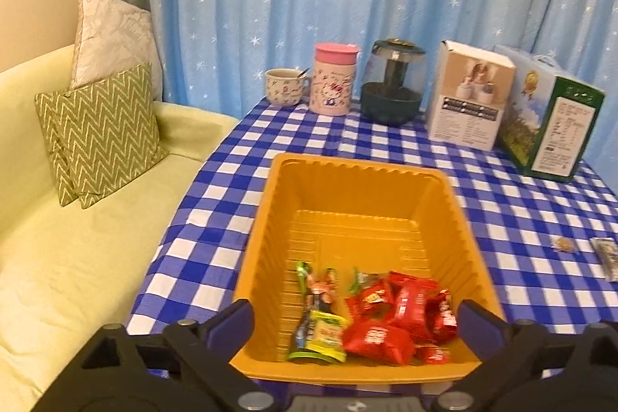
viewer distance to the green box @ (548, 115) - 50 centimeters
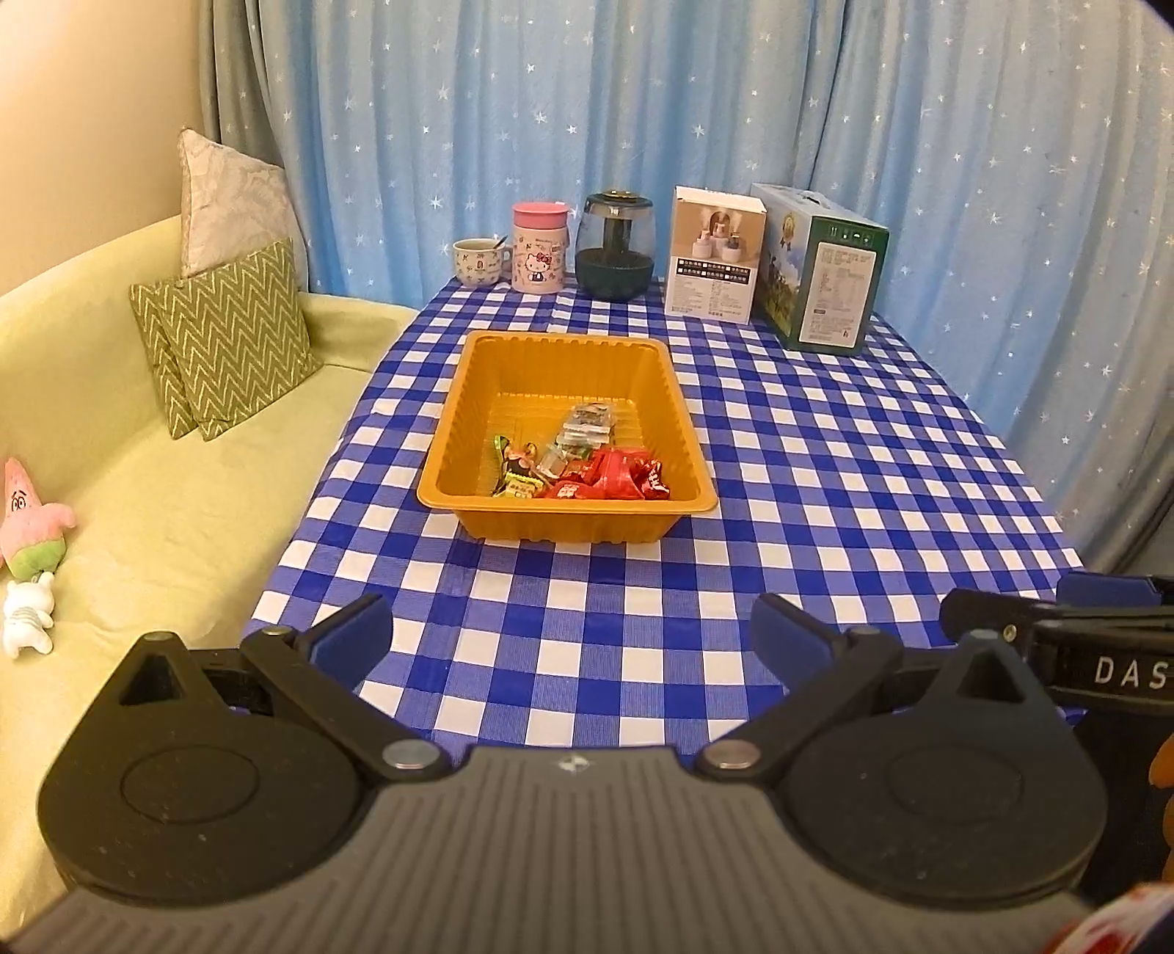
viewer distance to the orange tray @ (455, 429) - 45 centimeters
